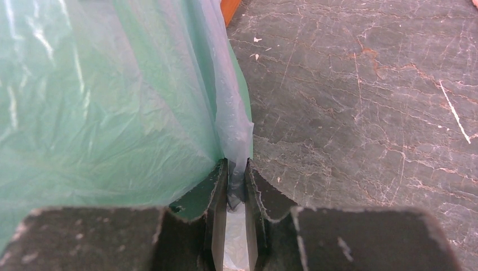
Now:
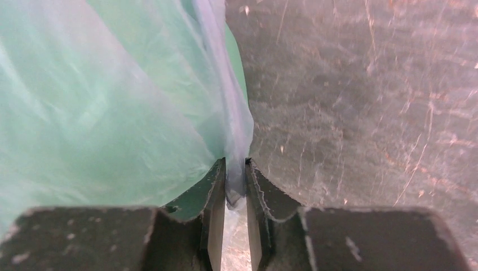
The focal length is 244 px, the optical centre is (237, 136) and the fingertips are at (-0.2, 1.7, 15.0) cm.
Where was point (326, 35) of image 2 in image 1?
[322, 86]
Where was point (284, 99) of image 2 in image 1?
[284, 136]
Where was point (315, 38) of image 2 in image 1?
[313, 88]
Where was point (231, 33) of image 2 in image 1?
[242, 72]
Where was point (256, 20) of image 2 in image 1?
[264, 65]
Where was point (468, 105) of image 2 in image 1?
[432, 157]
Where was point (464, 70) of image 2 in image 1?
[430, 129]
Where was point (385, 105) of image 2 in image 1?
[367, 151]
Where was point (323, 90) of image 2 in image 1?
[317, 132]
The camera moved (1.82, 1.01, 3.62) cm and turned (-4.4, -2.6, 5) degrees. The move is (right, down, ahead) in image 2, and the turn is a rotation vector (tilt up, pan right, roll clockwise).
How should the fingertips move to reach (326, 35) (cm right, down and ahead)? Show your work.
In image 1: (322, 86)
Lens distortion: small
With the camera's turn undone = (322, 86) rotated by (4.4, 2.6, -5) degrees = (331, 57)
Shift in y = 57 - 35 = 22 px
Pixels from centre = 57 - 136 = -79 px
Depth = (focal length · move down - pixels from centre · move ahead) / shift = (244 · 1.01 - (-79) · 3.62) / 22 = (246.44 - (-285.98)) / 22 = 532.42 / 22 = 24.2 cm
Right of the camera = (x - centre x) · depth / focal length = (326 - 237) · 24.2 / 244 = 8.8 cm
Down from the camera = (y - centre y) · depth / focal length = (35 - 136) · 24.2 / 244 = -10.0 cm
Offset = (right, down, depth) - fingertips = (8.8, -10.0, 24.2) - (-0.2, 1.7, 15.0) = (9.0, -11.7, 9.2) cm
If I closed now, would that point be between the fingertips? no
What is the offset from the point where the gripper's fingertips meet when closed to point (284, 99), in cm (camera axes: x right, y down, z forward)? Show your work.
In image 1: (284, 136)
Lens distortion: small
With the camera's turn undone = (284, 136) rotated by (4.4, 2.6, -5) degrees = (295, 113)
Shift in y = 113 - 99 = 14 px
Pixels from centre = 113 - 136 = -23 px
Depth = (focal length · move down - pixels from centre · move ahead) / shift = (244 · 1.01 - (-23) · 3.62) / 14 = (246.44 - (-83.26)) / 14 = 329.7 / 14 = 23.6 cm
Right of the camera = (x - centre x) · depth / focal length = (284 - 237) · 23.6 / 244 = 4.5 cm
Down from the camera = (y - centre y) · depth / focal length = (99 - 136) · 23.6 / 244 = -3.6 cm
Offset = (right, down, depth) - fingertips = (4.5, -3.6, 23.6) - (-0.2, 1.7, 15.0) = (4.7, -5.3, 8.6) cm
If I closed now, would that point be between the fingertips? no
